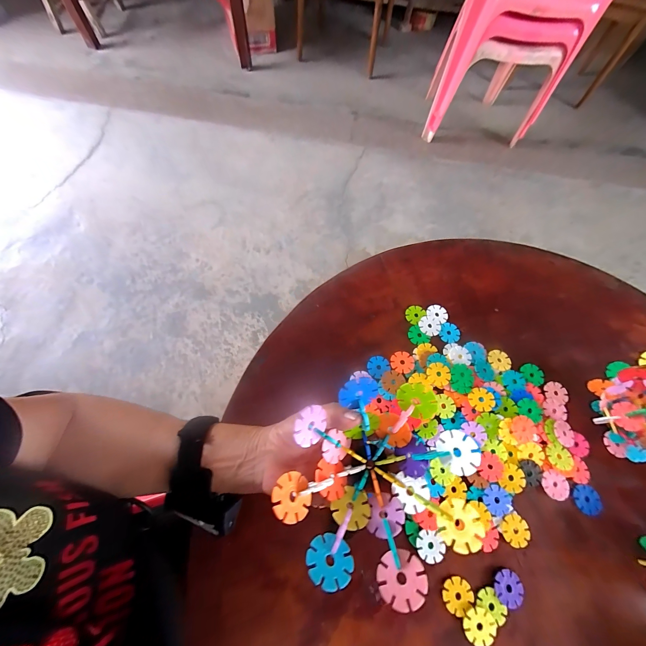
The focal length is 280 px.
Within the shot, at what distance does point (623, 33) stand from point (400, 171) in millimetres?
1212

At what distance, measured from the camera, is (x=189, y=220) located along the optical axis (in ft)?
3.637

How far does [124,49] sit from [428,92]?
5.128 feet

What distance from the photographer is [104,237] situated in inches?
43.26

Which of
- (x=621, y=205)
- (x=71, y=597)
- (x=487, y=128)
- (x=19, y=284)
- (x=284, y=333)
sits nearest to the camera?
(x=71, y=597)

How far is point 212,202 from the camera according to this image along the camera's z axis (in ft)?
3.845

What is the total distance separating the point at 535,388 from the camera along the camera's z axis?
1.265 ft

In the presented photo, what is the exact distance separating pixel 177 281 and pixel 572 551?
1153 millimetres

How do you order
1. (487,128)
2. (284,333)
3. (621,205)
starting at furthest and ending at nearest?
(487,128), (621,205), (284,333)

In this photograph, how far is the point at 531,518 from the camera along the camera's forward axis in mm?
331

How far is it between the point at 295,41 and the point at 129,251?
144.3 cm

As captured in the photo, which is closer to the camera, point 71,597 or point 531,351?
point 71,597

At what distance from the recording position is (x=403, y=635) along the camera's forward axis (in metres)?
0.284

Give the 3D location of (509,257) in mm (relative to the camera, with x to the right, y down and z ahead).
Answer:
(310, -109, 468)

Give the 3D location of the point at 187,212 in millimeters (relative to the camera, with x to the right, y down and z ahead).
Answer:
(-539, -440, 1123)

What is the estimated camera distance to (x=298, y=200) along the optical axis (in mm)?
1228

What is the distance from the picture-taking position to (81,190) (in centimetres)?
115.1

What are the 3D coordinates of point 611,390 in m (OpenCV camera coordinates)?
(0.356, 0.083, 0.348)

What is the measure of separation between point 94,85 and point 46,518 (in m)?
1.836

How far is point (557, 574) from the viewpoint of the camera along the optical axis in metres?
0.311

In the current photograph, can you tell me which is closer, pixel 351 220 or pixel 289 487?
pixel 289 487

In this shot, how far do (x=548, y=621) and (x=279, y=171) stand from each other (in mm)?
1406
